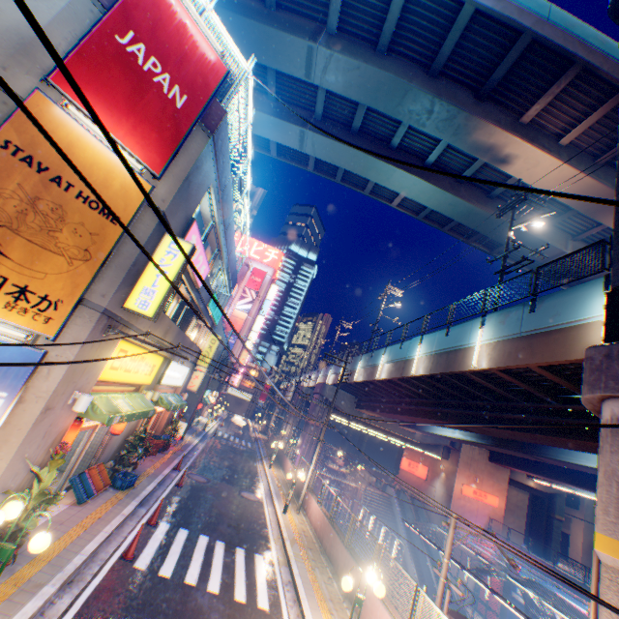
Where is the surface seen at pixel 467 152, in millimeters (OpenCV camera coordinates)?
(9780, -9720, 19141)

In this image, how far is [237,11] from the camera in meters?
16.9

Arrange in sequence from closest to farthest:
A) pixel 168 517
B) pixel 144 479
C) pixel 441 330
pixel 168 517 → pixel 144 479 → pixel 441 330

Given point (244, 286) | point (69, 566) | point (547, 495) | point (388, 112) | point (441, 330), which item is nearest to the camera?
point (69, 566)

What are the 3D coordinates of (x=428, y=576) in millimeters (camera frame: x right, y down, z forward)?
(11198, 25071, 29016)

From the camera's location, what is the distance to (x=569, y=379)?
1077cm

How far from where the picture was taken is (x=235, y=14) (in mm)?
16766

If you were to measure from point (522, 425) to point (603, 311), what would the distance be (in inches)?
251

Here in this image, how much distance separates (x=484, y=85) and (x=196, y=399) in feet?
113

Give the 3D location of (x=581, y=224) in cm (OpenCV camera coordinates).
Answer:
(2007, -624, 2281)

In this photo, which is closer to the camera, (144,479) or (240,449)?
(144,479)

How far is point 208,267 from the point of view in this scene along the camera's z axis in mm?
14445

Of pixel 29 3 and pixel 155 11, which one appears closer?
pixel 29 3

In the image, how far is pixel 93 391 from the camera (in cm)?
945

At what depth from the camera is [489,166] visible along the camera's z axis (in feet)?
69.7

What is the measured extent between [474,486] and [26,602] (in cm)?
3964

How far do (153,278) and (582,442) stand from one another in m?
16.0

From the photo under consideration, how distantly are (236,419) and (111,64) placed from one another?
62377 mm

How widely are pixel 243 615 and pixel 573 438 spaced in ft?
41.2

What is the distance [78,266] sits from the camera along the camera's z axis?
22.9 feet

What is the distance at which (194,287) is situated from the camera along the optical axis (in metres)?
14.2

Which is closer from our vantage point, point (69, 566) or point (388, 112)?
point (69, 566)

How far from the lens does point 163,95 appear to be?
26.5 feet
